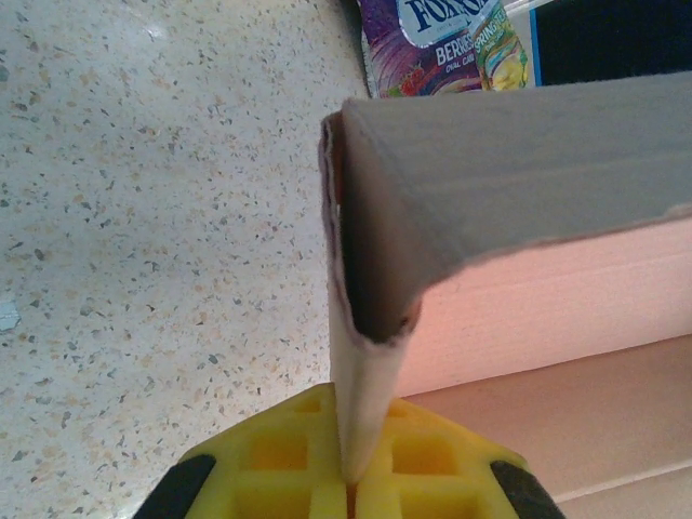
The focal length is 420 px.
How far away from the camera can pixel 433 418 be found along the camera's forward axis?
7.5cm

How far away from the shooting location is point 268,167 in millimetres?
204

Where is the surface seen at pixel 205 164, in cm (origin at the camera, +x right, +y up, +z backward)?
(-5.9, 4.0, -17.7)

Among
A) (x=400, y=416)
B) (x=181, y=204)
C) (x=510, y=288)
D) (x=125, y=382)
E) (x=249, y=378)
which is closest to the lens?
(x=400, y=416)

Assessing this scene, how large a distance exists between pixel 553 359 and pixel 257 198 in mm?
139

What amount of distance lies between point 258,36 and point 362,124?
17.2 cm

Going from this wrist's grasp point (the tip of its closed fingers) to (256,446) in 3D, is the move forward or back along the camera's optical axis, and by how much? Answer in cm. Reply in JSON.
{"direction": "back", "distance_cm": 2.5}

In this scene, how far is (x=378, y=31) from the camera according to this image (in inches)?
9.80

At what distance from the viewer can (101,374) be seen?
14.0 cm

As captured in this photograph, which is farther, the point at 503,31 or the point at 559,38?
the point at 559,38

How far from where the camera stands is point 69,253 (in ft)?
0.44

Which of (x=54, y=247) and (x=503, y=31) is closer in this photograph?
(x=54, y=247)

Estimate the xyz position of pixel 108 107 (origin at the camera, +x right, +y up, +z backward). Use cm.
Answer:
(-8.4, 5.3, -14.7)

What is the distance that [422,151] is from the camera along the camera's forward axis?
0.06m

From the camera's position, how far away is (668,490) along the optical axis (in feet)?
0.40

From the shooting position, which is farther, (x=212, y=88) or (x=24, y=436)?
(x=212, y=88)

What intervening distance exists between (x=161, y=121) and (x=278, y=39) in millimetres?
87

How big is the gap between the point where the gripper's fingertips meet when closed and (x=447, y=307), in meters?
0.04

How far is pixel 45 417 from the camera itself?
0.416 feet

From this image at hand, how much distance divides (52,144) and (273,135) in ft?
0.32

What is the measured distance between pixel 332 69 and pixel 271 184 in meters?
0.09

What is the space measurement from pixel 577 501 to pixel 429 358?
0.186 ft

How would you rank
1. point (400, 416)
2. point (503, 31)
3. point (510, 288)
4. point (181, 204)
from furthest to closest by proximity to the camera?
point (503, 31)
point (181, 204)
point (510, 288)
point (400, 416)

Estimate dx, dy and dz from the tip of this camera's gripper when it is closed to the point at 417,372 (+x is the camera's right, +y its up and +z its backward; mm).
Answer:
(20, 0, -33)

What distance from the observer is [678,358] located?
14.3 cm

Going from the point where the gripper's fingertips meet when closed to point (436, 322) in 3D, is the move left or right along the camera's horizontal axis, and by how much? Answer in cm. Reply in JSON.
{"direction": "right", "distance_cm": 2.3}

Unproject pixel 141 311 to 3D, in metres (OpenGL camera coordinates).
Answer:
(-0.074, -0.019, -0.152)
